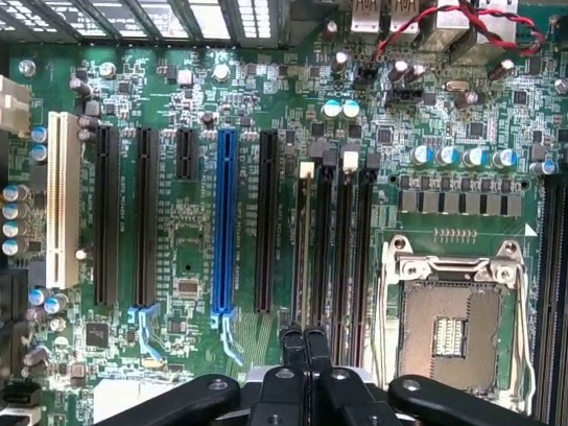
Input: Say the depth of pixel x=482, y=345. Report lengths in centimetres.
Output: 21.0 cm
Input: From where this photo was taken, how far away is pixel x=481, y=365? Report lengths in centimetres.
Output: 21.0 cm
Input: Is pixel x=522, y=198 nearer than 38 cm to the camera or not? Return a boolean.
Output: True
